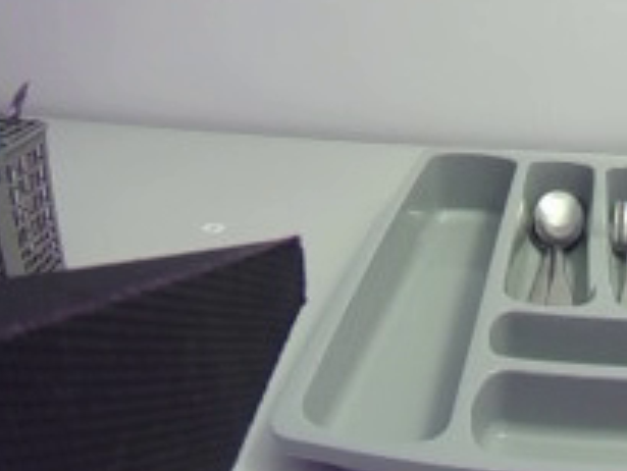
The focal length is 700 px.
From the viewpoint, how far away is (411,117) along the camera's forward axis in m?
0.803

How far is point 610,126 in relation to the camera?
74.6 centimetres

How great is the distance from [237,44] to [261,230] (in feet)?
1.046

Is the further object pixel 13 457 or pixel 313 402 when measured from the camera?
pixel 313 402

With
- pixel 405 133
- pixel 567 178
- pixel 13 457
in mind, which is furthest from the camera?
pixel 405 133

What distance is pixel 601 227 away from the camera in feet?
1.598

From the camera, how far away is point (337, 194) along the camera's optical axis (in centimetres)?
66.9

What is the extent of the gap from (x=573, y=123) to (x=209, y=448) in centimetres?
75.7

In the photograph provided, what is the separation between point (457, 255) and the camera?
539 millimetres

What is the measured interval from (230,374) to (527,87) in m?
0.735

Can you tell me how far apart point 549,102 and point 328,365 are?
20.18 inches

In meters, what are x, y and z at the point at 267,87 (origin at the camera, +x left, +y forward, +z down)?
(0.058, 0.834, -0.176)

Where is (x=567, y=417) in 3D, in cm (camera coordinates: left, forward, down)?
(-12.2, 33.3, 9.7)

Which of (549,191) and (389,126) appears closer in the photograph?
(549,191)

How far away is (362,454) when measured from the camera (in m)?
0.303

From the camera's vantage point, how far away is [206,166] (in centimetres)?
74.5

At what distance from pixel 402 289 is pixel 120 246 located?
239 mm

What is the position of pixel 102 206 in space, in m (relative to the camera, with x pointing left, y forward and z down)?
(0.204, 0.651, -0.019)

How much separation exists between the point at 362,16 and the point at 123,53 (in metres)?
0.326

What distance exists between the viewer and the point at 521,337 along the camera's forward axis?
378mm

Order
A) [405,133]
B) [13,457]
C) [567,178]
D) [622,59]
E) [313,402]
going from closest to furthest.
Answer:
[13,457], [313,402], [567,178], [622,59], [405,133]

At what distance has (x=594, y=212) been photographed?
495 mm
